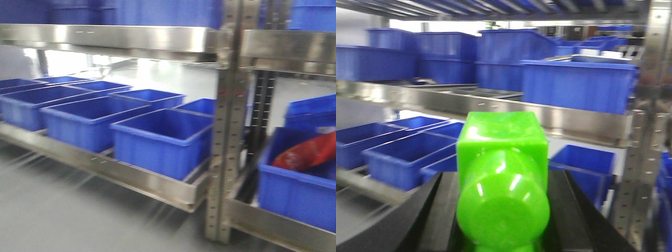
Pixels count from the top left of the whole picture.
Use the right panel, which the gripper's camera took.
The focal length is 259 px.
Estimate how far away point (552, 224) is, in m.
0.086
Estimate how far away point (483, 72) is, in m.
1.365
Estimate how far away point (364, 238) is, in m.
0.071
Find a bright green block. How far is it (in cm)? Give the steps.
Position in the image: (502, 152)
Opposite edges: (458, 181), (548, 181)
Size in pixels = 548 - 458 = 90 px
True size ≈ 3.2 cm
Depth = focal length * true size / size in pixels = 259 * 3.2 / 90 = 9.2 cm
